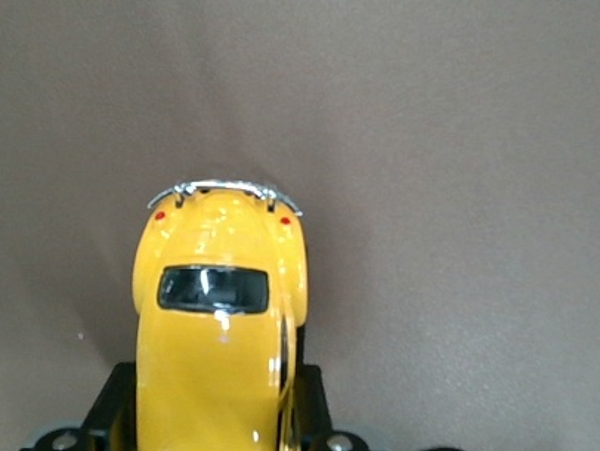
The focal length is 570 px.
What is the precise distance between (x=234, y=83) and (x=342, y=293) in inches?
2.62

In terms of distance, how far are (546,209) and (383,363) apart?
6.3 centimetres

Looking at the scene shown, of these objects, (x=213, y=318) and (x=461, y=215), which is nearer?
(x=213, y=318)

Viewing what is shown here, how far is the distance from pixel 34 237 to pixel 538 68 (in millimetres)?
149

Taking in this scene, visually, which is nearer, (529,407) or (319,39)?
(319,39)

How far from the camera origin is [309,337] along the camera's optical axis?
16.9 cm

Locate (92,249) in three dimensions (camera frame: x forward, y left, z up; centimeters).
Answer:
(16.2, 6.0, -0.7)

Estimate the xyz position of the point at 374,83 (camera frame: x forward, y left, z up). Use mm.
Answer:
(156, -20, 39)

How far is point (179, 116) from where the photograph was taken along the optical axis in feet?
0.512

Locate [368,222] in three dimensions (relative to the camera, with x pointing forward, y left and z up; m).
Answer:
(0.163, -0.019, 0.001)

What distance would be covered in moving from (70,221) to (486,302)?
12.1cm

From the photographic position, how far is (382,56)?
155mm

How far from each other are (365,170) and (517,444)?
93 mm

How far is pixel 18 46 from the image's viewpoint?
151 mm

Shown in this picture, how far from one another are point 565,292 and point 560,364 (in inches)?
0.85

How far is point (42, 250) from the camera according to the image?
0.162 meters

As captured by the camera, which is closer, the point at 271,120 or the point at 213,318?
the point at 213,318

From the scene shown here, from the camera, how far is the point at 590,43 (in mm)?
155

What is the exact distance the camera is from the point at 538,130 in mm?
159

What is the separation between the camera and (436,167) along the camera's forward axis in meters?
0.160

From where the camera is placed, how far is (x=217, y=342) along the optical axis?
136mm
